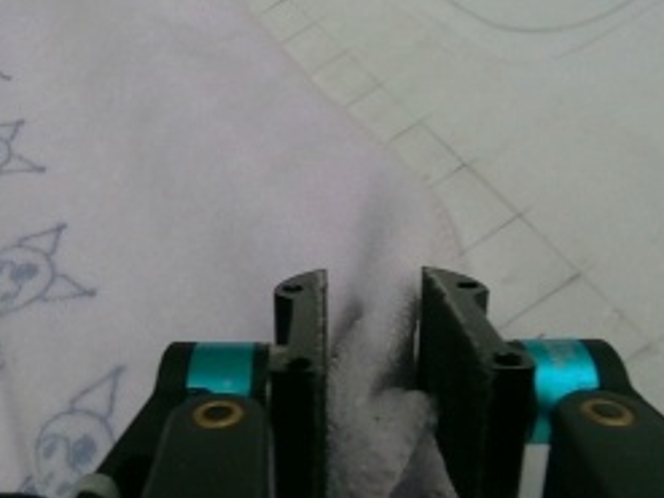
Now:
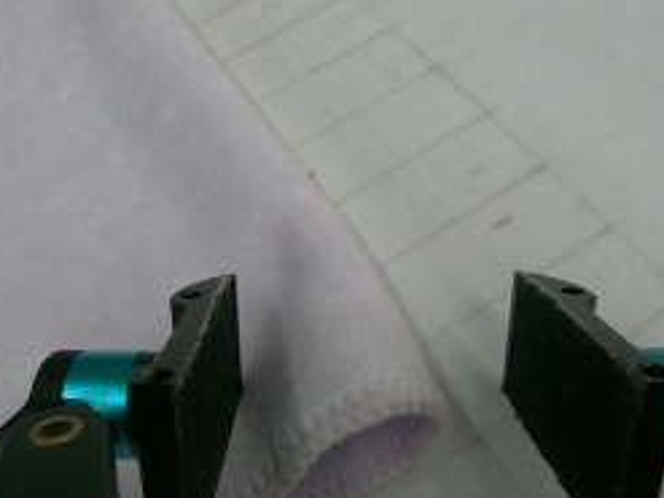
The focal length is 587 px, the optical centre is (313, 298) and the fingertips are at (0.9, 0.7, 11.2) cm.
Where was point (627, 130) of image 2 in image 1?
out of view
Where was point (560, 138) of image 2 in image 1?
[597, 243]
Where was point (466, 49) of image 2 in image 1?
[496, 144]
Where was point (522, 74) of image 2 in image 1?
[556, 169]
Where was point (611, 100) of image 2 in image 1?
[652, 198]
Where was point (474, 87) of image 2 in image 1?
[505, 186]
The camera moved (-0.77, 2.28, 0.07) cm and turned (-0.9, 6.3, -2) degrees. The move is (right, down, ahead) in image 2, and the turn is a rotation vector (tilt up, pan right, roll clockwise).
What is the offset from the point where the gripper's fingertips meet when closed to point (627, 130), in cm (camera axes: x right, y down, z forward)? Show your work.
Match in image 1: out of view, so can't triangulate
Estimated depth ≈ 12.4 cm
Right of the camera = (x - centre x) * depth / focal length = (627 - 313) * 12.4 / 587 = 6.6 cm
Down from the camera = (y - centre y) * depth / focal length = (130 - 298) * 12.4 / 587 = -3.5 cm
From the fingertips = (right, down, depth) - fingertips = (6.6, -3.5, 12.4) - (0.9, 0.7, 11.2) = (5.7, -4.2, 1.2) cm
Between the fingers? no
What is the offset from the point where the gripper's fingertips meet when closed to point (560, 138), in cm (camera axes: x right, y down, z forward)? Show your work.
Match in image 1: (597, 243)
Lens distortion: small
Without the rotation = (597, 243) rotated by (0.9, -6.3, 2) degrees = (523, 245)
Parallax in y = 245 - 138 = 107 px
Pixels from centre = 245 - 298 = -53 px
Depth = (focal length * move down - pixels from centre * move ahead) / parallax = (587 * 2.28 - (-53) * 0.07) / 107 = (1338.36 - (-3.71)) / 107 = 1342.07 / 107 = 12.5 cm
Right of the camera = (x - centre x) * depth / focal length = (560 - 313) * 12.5 / 587 = 5.3 cm
Down from the camera = (y - centre y) * depth / focal length = (138 - 298) * 12.5 / 587 = -3.4 cm
From the fingertips = (right, down, depth) - fingertips = (5.3, -3.4, 12.5) - (0.9, 0.7, 11.2) = (4.4, -4.1, 1.3) cm
Between the fingers? no
